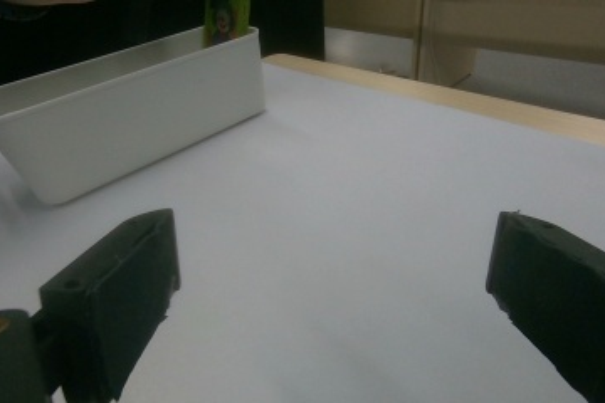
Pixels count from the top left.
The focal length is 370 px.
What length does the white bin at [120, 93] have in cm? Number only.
25.6
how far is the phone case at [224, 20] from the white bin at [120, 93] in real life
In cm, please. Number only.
15.4
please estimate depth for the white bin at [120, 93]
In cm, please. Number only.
32.7
